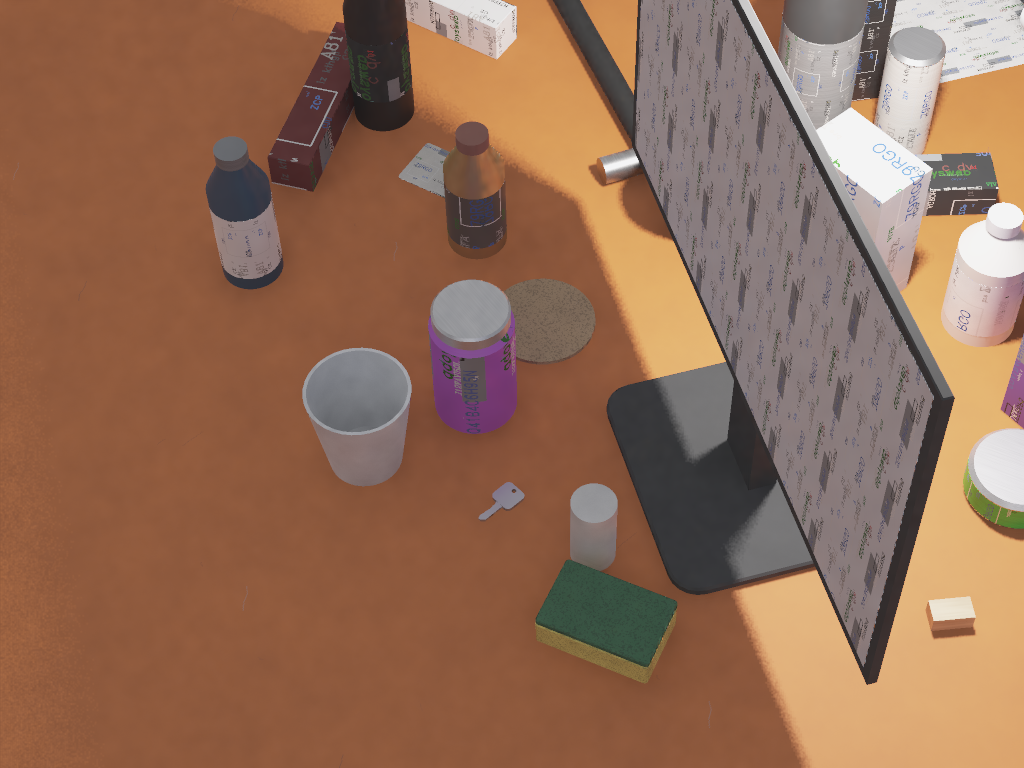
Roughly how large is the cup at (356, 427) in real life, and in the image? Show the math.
Physical size ≈ 11.9 cm
Endpoints: (356, 348), (356, 485)
Size in pixels = 485 - 348 = 137 px
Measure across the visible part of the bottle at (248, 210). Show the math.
Physical size ≈ 5.5 cm
Endpoints: (212, 218), (273, 206)
Size in pixels = √((273 - 212)² + (218 - 206)²) = 62 px
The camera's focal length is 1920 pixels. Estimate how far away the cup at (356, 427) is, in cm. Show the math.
Distance = focal length · physical size / size in pixels = 1920 · 11.9 / 137 = 166.8 cm
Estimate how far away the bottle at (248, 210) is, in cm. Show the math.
Distance = focal length · physical size / size in pixels = 1920 · 5.5 / 62 = 170.3 cm
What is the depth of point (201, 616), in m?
1.587
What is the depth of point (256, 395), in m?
1.723
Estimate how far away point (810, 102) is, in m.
1.823
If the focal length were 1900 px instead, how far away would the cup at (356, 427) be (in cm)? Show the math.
Distance = focal length · physical size / size in pixels = 1900 · 11.9 / 137 = 165.0 cm
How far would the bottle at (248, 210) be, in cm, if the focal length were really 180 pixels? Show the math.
Distance = focal length · physical size / size in pixels = 180 · 5.5 / 62 = 16.0 cm
